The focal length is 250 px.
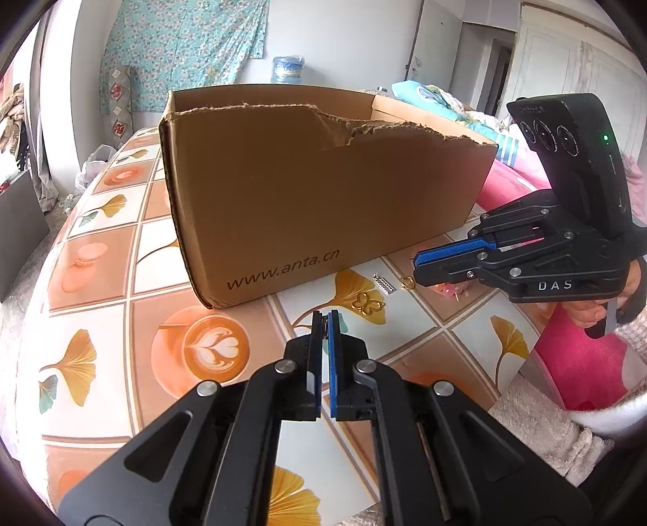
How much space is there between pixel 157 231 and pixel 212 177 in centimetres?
14.6

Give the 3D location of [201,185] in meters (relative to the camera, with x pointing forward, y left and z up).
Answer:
(0.087, 0.049, 0.029)

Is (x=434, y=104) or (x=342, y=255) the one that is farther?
(x=434, y=104)

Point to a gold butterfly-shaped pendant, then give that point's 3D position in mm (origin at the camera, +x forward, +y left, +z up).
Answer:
(368, 304), at (167, -30, -31)

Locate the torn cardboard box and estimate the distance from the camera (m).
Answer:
(323, 194), 0.125 m

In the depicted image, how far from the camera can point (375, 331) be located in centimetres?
15.1

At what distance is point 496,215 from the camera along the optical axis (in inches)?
6.24

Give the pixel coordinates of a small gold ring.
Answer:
(407, 283)

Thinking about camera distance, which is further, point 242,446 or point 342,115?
point 342,115

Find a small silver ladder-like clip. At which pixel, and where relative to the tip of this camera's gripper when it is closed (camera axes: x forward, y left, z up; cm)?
(384, 283), offset (5.3, -4.5, 1.6)

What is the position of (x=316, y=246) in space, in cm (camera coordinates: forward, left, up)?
(15.0, 0.5, 0.8)

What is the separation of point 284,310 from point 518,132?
1138 millimetres

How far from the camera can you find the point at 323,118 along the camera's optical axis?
0.307ft

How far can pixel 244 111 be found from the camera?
3.00 inches

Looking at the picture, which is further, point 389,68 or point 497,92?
point 497,92

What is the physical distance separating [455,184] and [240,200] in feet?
0.606

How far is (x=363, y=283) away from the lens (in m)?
0.181

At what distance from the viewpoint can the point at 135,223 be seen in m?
0.190

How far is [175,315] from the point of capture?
0.134 m

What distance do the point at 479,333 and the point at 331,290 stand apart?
0.398 feet

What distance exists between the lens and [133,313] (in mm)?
126
